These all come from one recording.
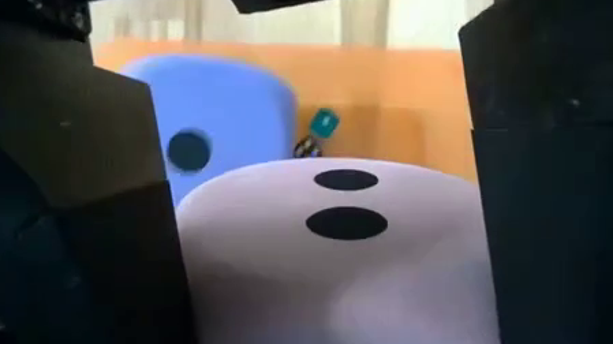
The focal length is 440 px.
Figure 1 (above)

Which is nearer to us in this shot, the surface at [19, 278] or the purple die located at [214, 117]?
The surface at [19, 278]
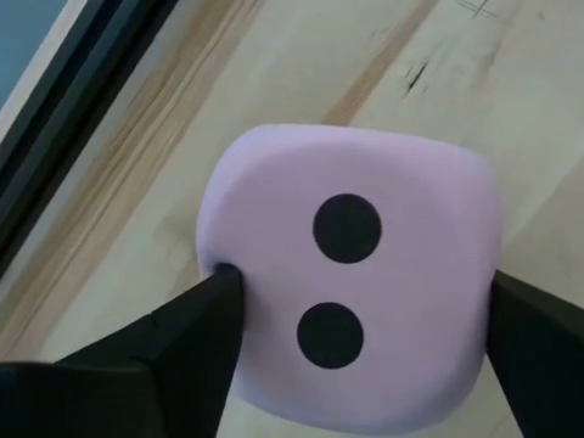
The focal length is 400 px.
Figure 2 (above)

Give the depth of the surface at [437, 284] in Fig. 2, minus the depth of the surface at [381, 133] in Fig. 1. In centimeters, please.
-19.8 cm
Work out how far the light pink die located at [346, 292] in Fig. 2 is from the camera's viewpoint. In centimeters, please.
Approx. 9.2 cm
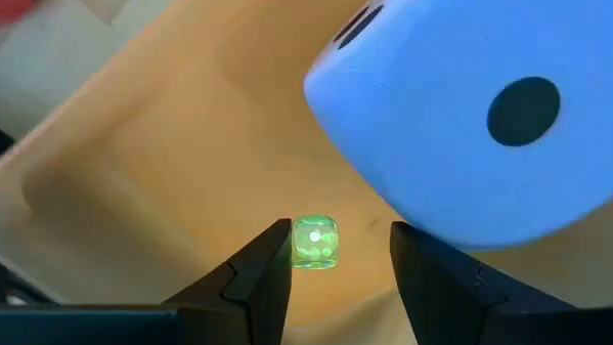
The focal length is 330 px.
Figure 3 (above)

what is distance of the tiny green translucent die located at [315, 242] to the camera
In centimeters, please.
Approx. 10.8 cm
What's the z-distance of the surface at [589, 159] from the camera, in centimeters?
Approx. 8.7 cm
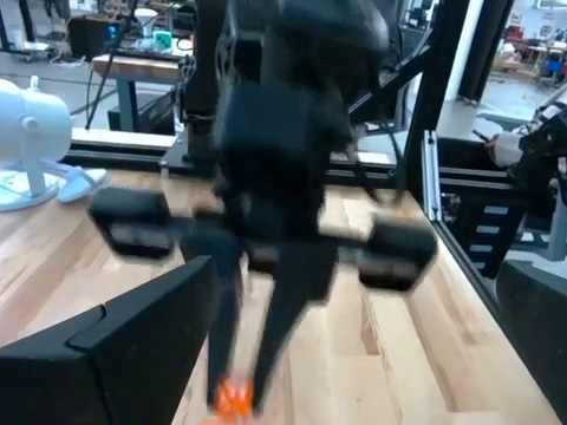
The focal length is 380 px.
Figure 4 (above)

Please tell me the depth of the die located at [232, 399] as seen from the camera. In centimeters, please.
Approx. 18.9 cm
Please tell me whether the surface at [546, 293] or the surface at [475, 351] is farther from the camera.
The surface at [475, 351]
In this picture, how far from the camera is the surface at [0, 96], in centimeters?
Approx. 50.1 cm
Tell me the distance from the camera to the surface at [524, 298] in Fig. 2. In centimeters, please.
Approx. 7.9 cm
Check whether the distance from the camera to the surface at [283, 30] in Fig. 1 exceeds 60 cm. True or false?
False
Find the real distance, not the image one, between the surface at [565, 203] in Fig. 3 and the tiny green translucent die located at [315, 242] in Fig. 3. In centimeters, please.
Approx. 7.4 cm
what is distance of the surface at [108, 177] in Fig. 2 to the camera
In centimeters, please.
Approx. 14.5 cm
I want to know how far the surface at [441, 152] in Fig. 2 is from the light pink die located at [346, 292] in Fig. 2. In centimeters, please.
Approx. 3.9 cm
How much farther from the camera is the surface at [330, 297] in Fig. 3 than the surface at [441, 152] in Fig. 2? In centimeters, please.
13.0 cm
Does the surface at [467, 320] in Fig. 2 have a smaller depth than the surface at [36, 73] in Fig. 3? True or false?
True
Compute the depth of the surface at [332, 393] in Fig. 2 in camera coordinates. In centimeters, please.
Approx. 9.4 cm
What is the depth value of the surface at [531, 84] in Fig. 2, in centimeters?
Approx. 10.8 cm
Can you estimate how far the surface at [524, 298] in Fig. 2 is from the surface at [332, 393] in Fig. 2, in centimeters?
Approx. 4.9 cm
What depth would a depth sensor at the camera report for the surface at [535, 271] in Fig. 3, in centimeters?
Approx. 17.7 cm
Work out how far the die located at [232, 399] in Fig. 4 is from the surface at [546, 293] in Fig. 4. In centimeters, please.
Approx. 15.6 cm
